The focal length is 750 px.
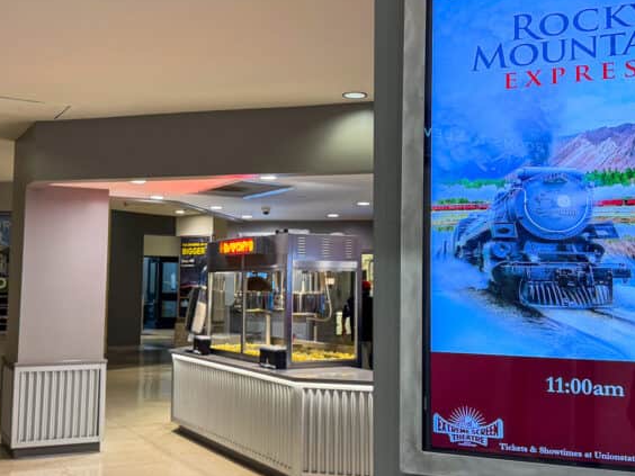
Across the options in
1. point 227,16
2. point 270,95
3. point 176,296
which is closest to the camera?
point 227,16

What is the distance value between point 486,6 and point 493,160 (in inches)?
11.9

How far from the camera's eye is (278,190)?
30.4ft

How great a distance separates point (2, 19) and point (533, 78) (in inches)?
123

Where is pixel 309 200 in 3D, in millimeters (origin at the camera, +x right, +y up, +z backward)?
(-123, 517, -10442)

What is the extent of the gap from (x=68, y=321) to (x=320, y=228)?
7177 mm

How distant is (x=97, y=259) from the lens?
23.3 feet

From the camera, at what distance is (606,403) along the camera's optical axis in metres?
1.32

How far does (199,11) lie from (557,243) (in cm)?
266

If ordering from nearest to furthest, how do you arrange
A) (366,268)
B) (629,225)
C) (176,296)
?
(629,225) → (366,268) → (176,296)

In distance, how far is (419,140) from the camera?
57.8 inches

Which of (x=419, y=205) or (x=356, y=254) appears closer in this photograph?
(x=419, y=205)

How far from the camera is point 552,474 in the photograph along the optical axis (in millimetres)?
1338

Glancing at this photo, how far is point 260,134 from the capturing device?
5.61 meters

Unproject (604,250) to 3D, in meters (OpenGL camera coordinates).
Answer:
(0.50, -0.02, -1.34)

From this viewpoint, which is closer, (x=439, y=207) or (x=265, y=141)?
(x=439, y=207)

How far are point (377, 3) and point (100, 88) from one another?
3.88 m

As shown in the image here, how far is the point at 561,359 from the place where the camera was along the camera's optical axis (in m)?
1.35

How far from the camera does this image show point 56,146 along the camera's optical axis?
628cm

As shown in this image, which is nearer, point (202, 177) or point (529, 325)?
point (529, 325)

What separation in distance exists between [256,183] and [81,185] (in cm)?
234

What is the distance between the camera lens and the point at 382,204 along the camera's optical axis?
1539 millimetres

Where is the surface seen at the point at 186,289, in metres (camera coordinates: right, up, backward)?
(-3.01, -1.18, -17.21)
